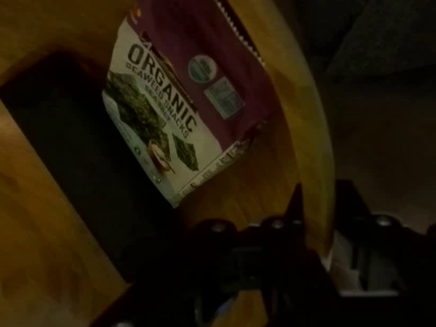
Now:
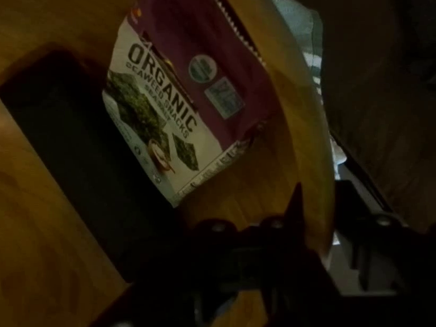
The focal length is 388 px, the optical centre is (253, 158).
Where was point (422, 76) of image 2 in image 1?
[322, 70]
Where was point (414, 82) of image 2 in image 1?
[319, 76]
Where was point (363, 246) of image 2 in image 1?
on the gripper
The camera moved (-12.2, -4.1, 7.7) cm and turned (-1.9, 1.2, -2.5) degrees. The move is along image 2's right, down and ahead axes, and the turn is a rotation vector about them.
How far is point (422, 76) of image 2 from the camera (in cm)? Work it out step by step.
Same point in image 1: (322, 70)
Lens distortion: small
With the camera's turn undone = (322, 70) rotated by (1.9, -1.2, 2.5) degrees = (318, 60)
Disparity in x = 318 - 422 = -104 px
Pixels from centre = 318 - 253 = 65 px
Depth = (focal length * move right - pixels from centre * move ahead) / disparity = (388 * (-12.2) - 65 * 7.7) / (-104) = (-4733.6 - 500.5) / (-104) = -5234.1 / (-104) = 50.3 cm
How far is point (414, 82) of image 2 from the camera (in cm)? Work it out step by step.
Same point in image 1: (319, 76)
Lens distortion: small
With the camera's turn undone = (319, 76) rotated by (1.9, -1.2, 2.5) degrees = (315, 66)
Disparity in x = 315 - 414 = -99 px
Pixels from centre = 315 - 253 = 62 px
Depth = (focal length * move right - pixels from centre * move ahead) / disparity = (388 * (-12.2) - 62 * 7.7) / (-99) = (-4733.6 - 477.4) / (-99) = -5211 / (-99) = 52.6 cm
